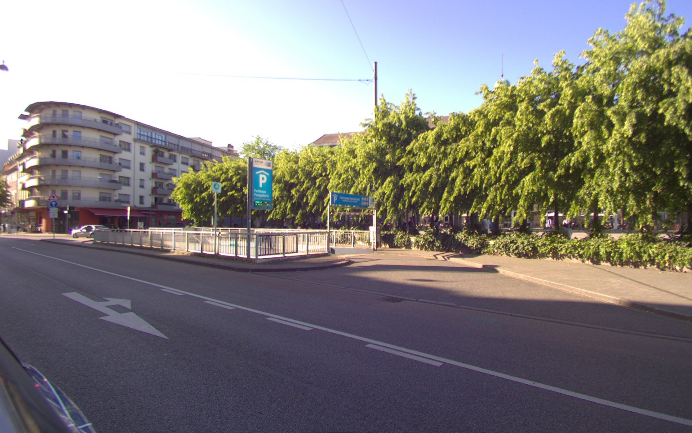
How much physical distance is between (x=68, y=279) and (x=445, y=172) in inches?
580

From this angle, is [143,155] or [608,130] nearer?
[608,130]

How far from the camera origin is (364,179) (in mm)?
20538

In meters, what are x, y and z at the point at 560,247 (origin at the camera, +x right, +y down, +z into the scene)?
(8.05, 1.15, 13.18)

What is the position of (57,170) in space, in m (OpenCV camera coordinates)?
(-40.49, -6.18, 51.41)

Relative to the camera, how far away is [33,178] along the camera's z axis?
185 ft

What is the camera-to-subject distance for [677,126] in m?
9.98

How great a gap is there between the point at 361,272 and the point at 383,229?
1131 centimetres

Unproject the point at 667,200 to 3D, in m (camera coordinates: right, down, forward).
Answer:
(9.81, -0.42, 10.80)

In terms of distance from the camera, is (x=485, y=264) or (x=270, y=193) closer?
(x=485, y=264)

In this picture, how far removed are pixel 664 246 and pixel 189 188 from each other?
34.9 m

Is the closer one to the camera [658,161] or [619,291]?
[619,291]

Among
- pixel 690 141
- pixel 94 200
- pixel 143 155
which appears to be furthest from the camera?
pixel 143 155

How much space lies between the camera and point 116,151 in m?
56.1

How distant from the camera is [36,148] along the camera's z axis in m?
52.2

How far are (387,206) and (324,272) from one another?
8901mm

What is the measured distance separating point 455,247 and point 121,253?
17503 mm

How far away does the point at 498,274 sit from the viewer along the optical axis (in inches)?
436

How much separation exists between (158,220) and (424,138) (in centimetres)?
6102

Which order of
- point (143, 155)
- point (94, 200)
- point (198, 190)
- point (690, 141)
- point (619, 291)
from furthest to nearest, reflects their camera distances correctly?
1. point (143, 155)
2. point (94, 200)
3. point (198, 190)
4. point (690, 141)
5. point (619, 291)

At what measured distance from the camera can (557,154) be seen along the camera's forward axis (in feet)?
42.6

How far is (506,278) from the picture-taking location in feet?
33.1

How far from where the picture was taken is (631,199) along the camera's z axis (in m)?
10.9
